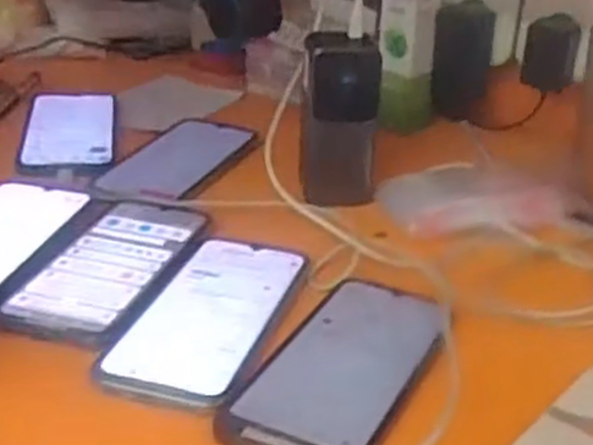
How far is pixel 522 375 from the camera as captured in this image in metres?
0.532

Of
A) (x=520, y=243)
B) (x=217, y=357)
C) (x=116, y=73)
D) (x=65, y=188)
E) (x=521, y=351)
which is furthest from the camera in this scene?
(x=116, y=73)

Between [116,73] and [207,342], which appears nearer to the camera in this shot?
[207,342]

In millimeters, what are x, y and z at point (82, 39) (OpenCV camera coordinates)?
(-251, -215, 1017)

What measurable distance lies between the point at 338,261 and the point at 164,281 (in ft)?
0.389

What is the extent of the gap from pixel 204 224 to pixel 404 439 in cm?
26.0

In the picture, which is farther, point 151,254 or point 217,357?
point 151,254

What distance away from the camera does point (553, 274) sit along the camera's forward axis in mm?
589

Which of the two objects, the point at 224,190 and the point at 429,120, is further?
the point at 429,120

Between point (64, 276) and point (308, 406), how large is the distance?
0.653ft

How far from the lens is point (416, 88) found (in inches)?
32.86

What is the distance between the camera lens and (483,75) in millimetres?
850

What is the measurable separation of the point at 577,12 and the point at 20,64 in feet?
1.934

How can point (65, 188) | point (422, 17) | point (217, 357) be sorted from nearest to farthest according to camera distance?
point (217, 357) < point (65, 188) < point (422, 17)

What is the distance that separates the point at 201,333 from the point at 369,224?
0.603 ft

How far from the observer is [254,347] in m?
0.502

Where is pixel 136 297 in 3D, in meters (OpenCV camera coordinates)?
(-0.100, 0.047, 0.543)

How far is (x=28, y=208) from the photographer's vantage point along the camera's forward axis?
64.3 cm

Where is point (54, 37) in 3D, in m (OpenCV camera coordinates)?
(-0.282, -0.216, 1.012)

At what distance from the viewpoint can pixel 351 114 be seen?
0.670 metres

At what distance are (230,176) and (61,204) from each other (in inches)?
5.31

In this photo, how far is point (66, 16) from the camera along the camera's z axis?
3.364ft

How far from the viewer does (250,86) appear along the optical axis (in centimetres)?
95.8
